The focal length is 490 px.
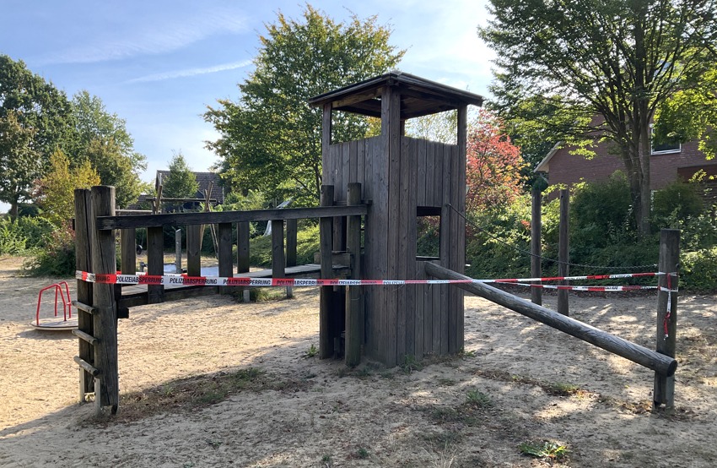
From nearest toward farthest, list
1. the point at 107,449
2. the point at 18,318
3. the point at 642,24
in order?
1. the point at 107,449
2. the point at 18,318
3. the point at 642,24

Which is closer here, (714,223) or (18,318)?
(18,318)

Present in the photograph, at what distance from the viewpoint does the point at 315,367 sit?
6117mm

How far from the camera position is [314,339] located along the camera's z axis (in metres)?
7.73

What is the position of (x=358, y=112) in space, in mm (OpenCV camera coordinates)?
(-6, -1792, 7258)

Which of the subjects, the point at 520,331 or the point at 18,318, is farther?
the point at 18,318

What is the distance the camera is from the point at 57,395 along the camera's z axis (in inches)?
208

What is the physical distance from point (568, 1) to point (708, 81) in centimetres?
381

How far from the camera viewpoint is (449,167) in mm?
6492

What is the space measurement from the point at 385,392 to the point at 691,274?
951 centimetres

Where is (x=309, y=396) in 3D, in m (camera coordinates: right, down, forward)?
(-0.50, 1.66, 5.01)

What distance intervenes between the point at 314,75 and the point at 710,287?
526 inches

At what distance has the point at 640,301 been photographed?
34.8ft

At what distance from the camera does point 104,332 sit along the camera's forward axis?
4.43 metres

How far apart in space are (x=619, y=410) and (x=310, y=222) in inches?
913

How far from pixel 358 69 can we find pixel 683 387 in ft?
48.8

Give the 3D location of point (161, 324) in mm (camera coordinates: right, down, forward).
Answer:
(-3732, 1718, 9289)

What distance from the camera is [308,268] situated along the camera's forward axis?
6.10 m

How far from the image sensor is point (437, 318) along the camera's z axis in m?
6.40

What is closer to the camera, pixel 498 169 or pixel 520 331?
pixel 520 331

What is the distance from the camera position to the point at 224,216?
4785mm

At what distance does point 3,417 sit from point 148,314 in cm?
583

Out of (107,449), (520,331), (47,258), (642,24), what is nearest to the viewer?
(107,449)
